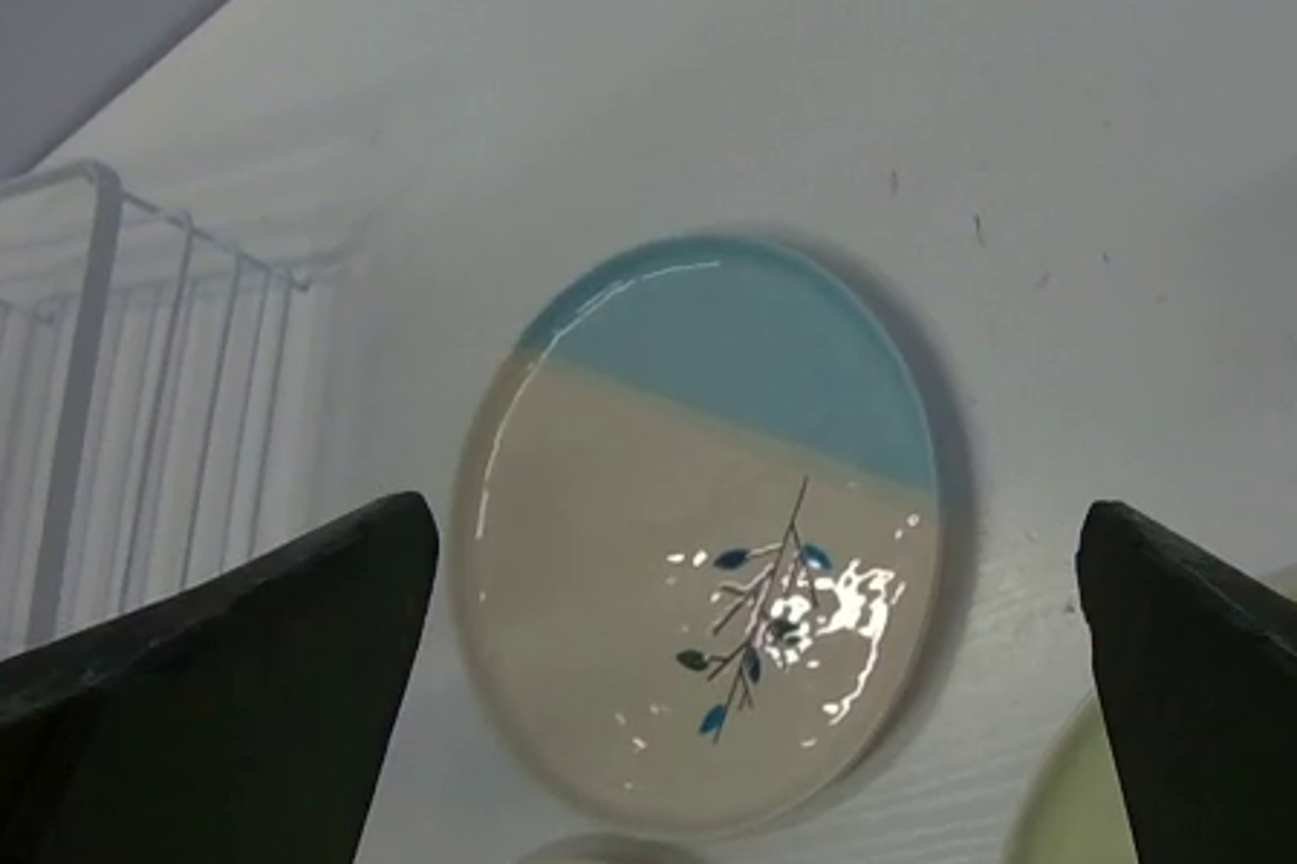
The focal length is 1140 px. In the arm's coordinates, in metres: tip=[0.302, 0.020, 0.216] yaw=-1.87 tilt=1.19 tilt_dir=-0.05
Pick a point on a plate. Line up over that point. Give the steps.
Plate: pixel (694, 538)
Where the gripper would land: (1164, 603)
Gap right in the picture ~ -0.159 m
Gap up in the picture ~ 0.027 m
Picture right, in the arm's axes = (cos(yaw), sin(yaw)) = (cos(-1.87), sin(-1.87)) = (-0.295, -0.956)
Picture up, in the arm's axes = (-sin(yaw), cos(yaw)) = (0.956, -0.295)
Move = gap right * picture right + gap up * picture up = -0.159 * (-0.295, -0.956) + 0.027 * (0.956, -0.295) = (0.073, 0.144) m
Target = tip + move = (0.302, 0.020) + (0.073, 0.144) = (0.375, 0.164) m
Distance to move = sqrt(0.073**2 + 0.144**2) = 0.161 m
Already lined up (within 0.02 m)? 0.161 >= 0.02, so no
